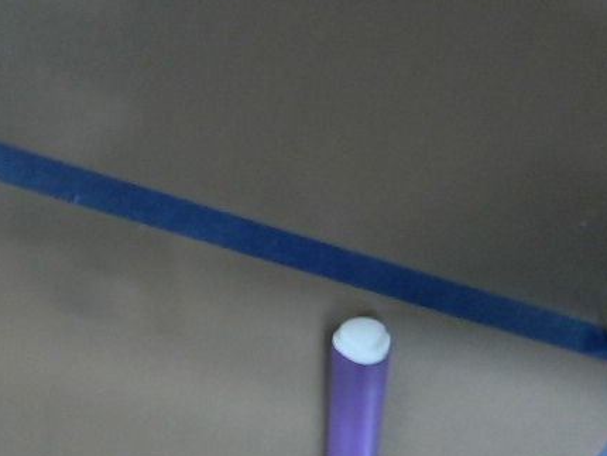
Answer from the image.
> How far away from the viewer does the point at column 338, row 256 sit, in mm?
Roughly 167 mm.
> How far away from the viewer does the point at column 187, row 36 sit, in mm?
Roughly 141 mm.
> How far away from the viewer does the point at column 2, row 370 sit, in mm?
Roughly 185 mm.
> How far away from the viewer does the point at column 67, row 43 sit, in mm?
Roughly 142 mm.
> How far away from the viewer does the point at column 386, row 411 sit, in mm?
Roughly 194 mm.
